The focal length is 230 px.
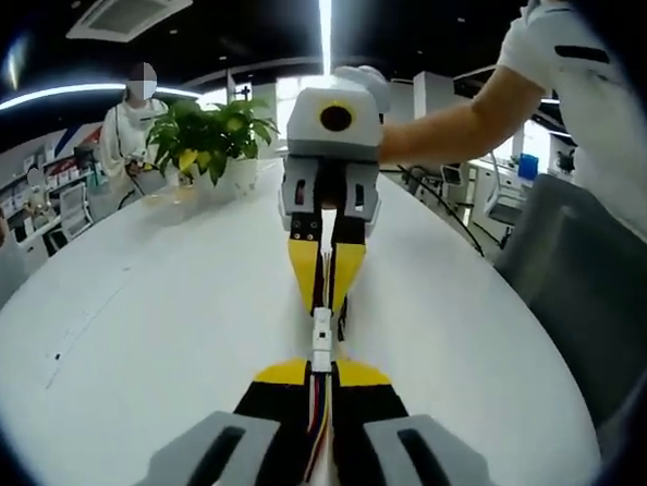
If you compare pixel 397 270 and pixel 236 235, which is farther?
pixel 236 235

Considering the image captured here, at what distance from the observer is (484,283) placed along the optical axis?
0.244 meters

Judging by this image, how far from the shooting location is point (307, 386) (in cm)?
8.0

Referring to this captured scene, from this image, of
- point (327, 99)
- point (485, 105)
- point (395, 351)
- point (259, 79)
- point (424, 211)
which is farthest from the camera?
point (259, 79)

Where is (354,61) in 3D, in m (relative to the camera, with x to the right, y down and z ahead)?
(0.648, -3.885, 3.754)

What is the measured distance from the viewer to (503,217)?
136.5cm

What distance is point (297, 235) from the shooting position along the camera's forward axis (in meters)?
0.159

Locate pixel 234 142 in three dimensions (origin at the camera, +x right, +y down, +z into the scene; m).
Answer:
(-0.229, -0.262, 0.525)

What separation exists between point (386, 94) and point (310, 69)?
5736 millimetres

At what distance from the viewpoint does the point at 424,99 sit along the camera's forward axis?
12.623 feet

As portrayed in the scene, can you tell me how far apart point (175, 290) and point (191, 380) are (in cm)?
14.7

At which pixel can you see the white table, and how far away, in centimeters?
(142,331), 18.0 centimeters

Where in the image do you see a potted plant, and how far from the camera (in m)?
(205, 144), 0.467 m

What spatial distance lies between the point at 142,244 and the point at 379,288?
47.9 cm

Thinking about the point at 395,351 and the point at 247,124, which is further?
the point at 247,124

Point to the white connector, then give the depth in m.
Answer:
(321,340), 0.127 m

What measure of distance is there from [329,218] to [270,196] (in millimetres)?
250

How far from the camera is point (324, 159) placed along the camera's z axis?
19.1 centimetres

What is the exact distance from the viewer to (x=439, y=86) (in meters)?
3.623

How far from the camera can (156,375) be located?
13.7cm
